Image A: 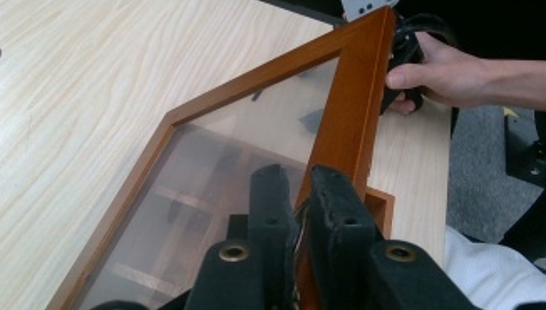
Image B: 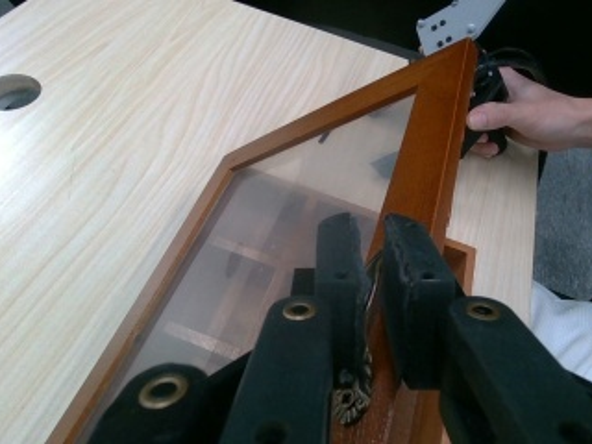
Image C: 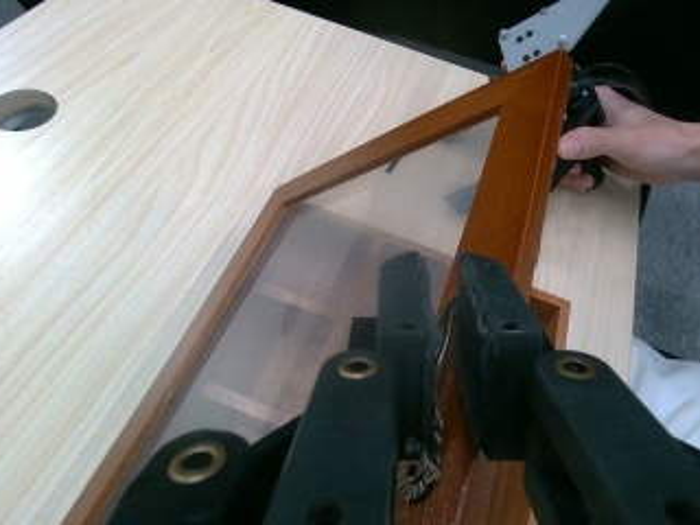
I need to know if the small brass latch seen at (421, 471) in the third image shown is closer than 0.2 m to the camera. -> Yep.
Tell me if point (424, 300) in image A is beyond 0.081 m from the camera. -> Nope.
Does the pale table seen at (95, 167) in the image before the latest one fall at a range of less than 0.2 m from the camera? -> Nope.
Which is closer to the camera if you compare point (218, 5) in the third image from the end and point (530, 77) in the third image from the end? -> Point (530, 77) in the third image from the end.
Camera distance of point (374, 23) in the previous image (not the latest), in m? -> 0.55 m.
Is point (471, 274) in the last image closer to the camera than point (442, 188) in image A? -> Yep.
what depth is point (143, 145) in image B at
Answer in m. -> 0.38 m.
